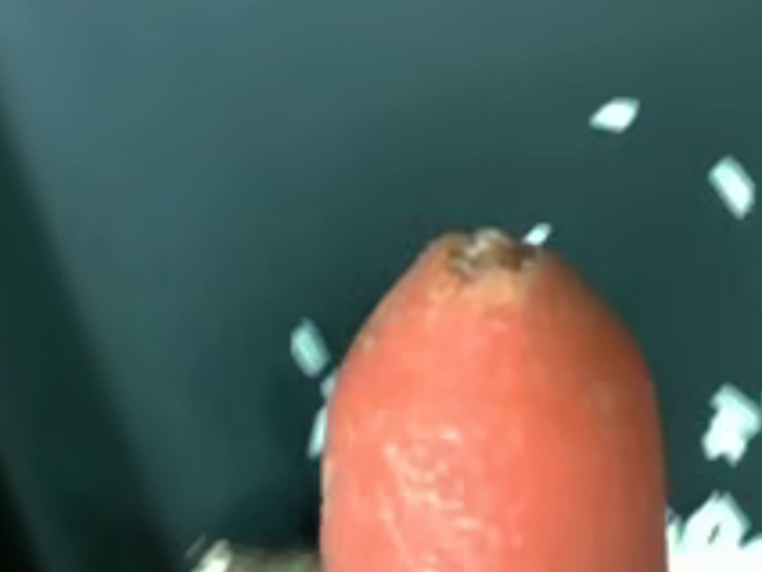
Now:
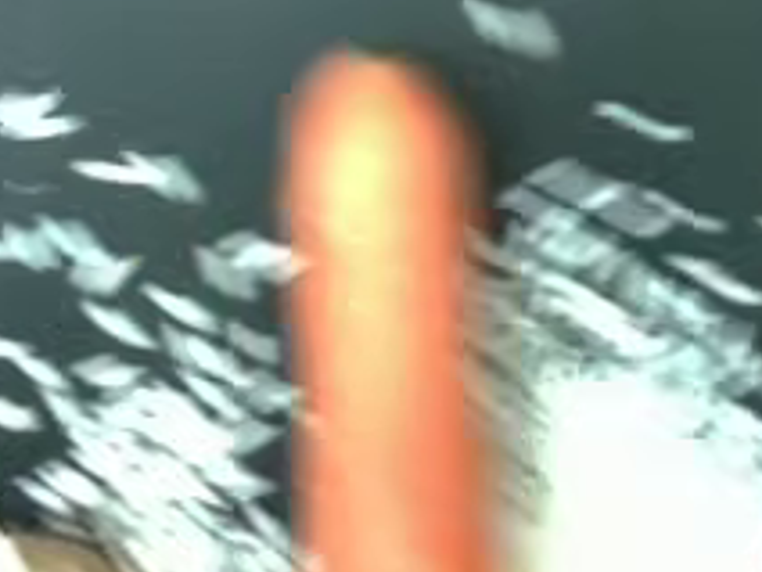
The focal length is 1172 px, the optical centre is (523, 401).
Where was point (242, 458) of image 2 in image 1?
hidden
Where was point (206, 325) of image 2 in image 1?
hidden
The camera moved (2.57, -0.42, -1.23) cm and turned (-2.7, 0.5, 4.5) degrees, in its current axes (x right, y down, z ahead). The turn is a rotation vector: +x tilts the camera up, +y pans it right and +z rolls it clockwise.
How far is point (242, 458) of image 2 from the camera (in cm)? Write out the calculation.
In image 1: hidden, so can't triangulate
Depth ~ 16.9 cm
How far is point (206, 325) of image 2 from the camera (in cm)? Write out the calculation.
In image 1: hidden, so can't triangulate
Depth ~ 16.1 cm
